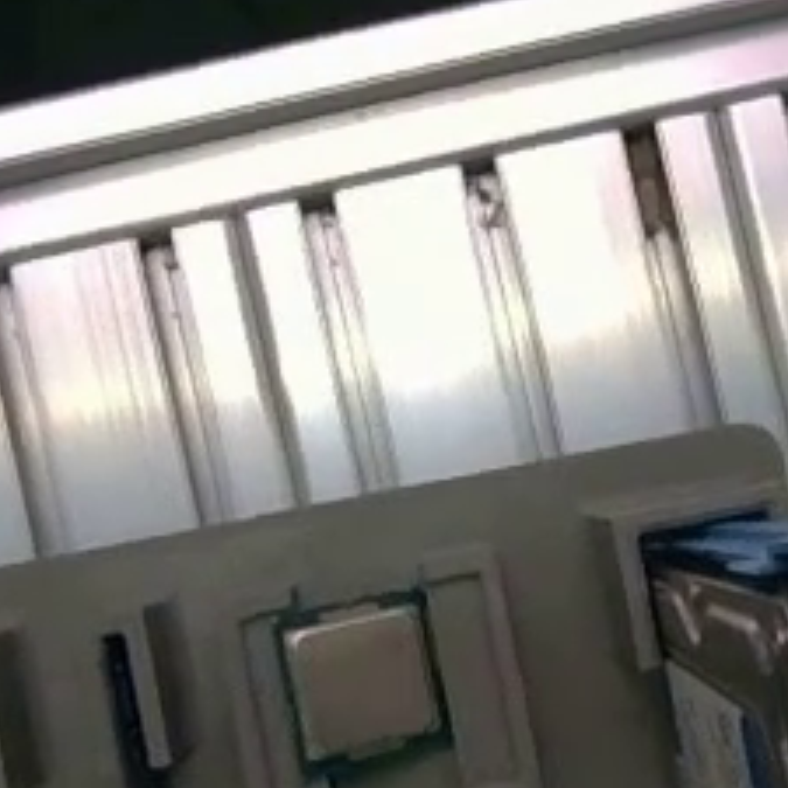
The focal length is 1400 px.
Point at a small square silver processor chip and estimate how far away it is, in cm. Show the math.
Position in the image: (358, 670)
Edges: (347, 607), (377, 751)
Size in pixels = √((377 - 347)² + (751 - 607)²) = 147 px
Actual size ≈ 3.3 cm
Distance from the camera = focal length × actual size / size in pixels = 1400 × 3.3 / 147 = 31.4 cm
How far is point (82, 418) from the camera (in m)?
0.335
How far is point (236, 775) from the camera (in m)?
0.324
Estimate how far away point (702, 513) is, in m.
0.302
